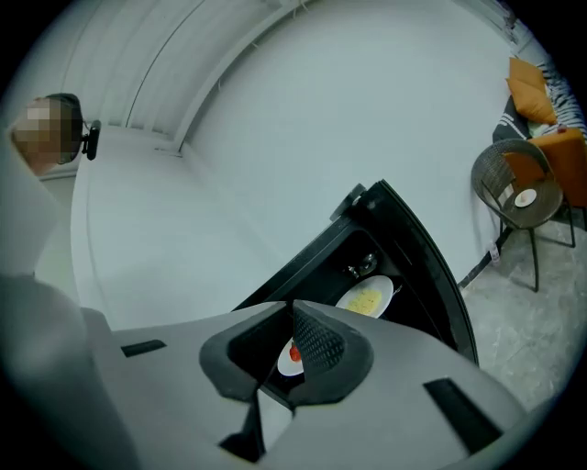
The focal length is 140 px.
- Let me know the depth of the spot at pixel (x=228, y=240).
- ~949 millimeters
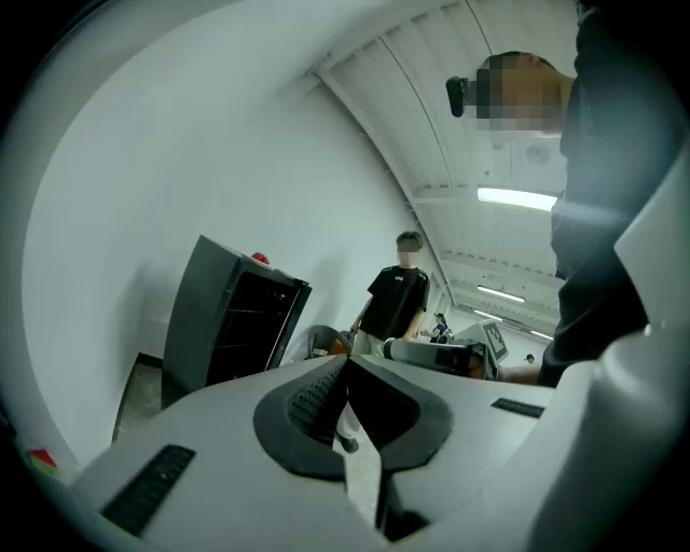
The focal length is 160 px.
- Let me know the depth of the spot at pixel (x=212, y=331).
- ~417 millimeters
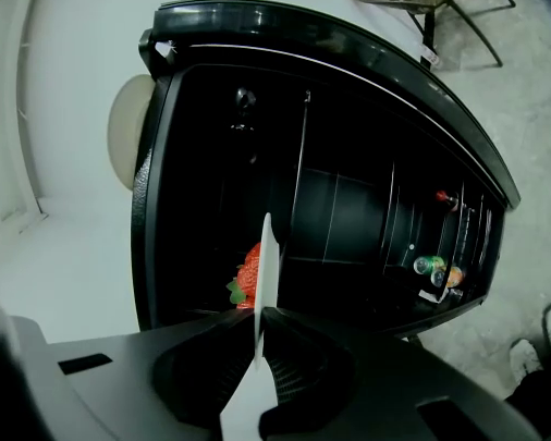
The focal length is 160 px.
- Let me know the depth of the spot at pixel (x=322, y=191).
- ~487 millimeters
